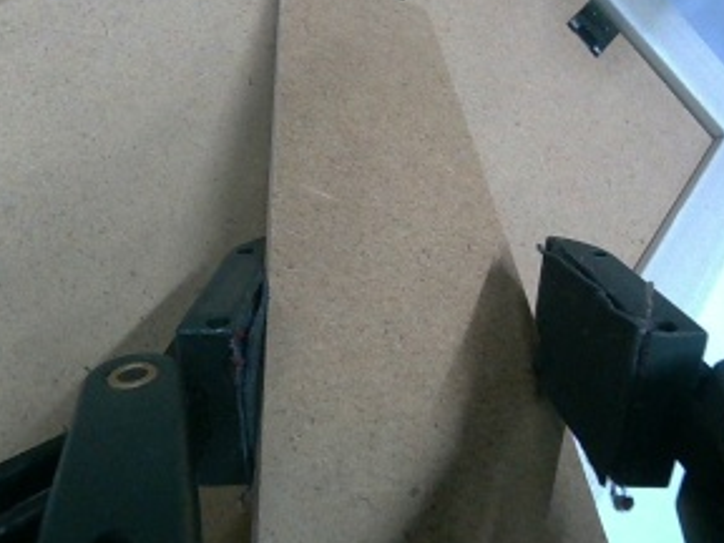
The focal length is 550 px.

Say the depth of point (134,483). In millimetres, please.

51

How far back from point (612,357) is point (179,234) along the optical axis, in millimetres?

65

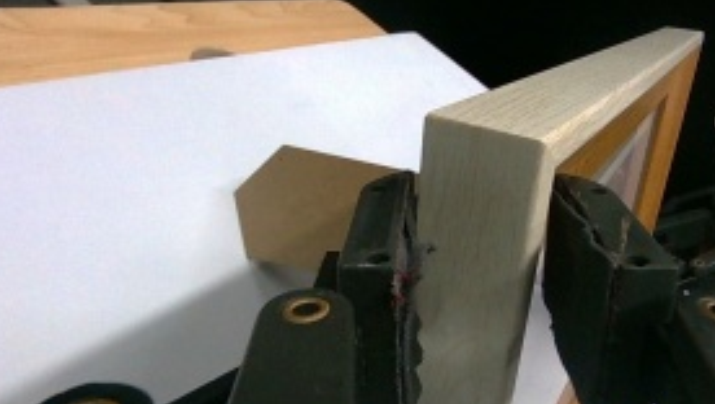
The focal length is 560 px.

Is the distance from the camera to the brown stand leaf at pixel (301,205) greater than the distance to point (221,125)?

no

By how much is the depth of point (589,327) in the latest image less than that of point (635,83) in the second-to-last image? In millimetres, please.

127

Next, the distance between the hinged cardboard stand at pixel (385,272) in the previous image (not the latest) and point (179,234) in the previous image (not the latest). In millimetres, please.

67

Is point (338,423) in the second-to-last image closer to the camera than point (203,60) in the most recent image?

yes

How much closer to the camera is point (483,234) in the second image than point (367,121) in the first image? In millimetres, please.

31

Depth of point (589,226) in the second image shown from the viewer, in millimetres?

81

